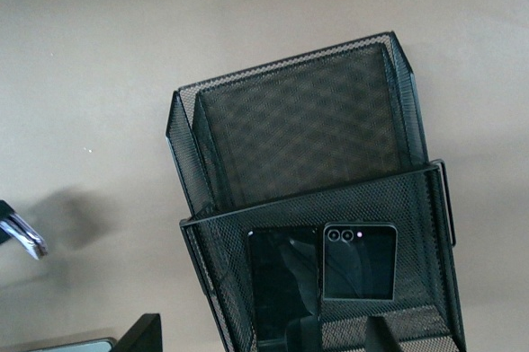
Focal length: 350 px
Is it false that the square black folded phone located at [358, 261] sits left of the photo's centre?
Yes
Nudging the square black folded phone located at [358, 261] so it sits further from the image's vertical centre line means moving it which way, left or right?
Right
